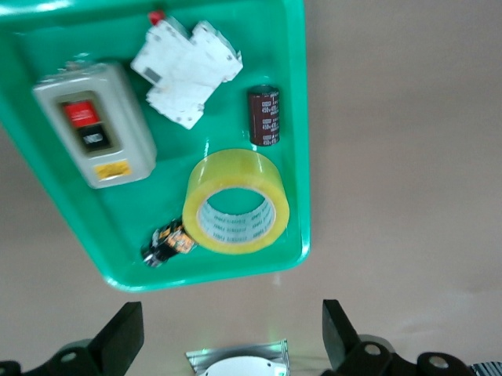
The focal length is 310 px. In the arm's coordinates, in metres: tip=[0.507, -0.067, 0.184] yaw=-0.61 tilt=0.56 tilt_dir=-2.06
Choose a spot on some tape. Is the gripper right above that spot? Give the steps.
Tape: at (223, 233)
Spot straight below the gripper: (228, 142)
Gap right in the image ≈ -0.012 m
Gap up in the image ≈ -0.098 m
Image right, in the arm's axes = (cos(yaw), sin(yaw)) = (cos(-0.61), sin(-0.61)) = (0.820, -0.573)
Image up, in the arm's axes = (-sin(yaw), cos(yaw)) = (0.573, 0.820)
Move = gap right × image right + gap up × image up = -0.012 × (0.820, -0.573) + (-0.098) × (0.573, 0.820) = (-0.066, -0.073) m
Goal = tip + move = (0.507, -0.067) + (-0.066, -0.073) = (0.441, -0.140) m
Distance to move = √((-0.066)² + (-0.073)²) = 0.098 m
Lined up (within 0.02 m)? 0.098 ≥ 0.02, so no
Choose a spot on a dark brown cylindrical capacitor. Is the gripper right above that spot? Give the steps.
Dark brown cylindrical capacitor: at (262, 95)
Spot straight below the gripper: (228, 142)
Gap right in the image ≈ 0.033 m
Gap up in the image ≈ 0.056 m
Image right, in the arm's axes = (cos(yaw), sin(yaw)) = (cos(-0.61), sin(-0.61)) = (0.820, -0.573)
Image up, in the arm's axes = (-sin(yaw), cos(yaw)) = (0.573, 0.820)
Move = gap right × image right + gap up × image up = 0.033 × (0.820, -0.573) + 0.056 × (0.573, 0.820) = (0.059, 0.027) m
Goal = tip + move = (0.507, -0.067) + (0.059, 0.027) = (0.566, -0.040) m
Distance to move = √(0.059² + 0.027²) = 0.065 m
Lined up (within 0.02 m)? 0.065 ≥ 0.02, so no
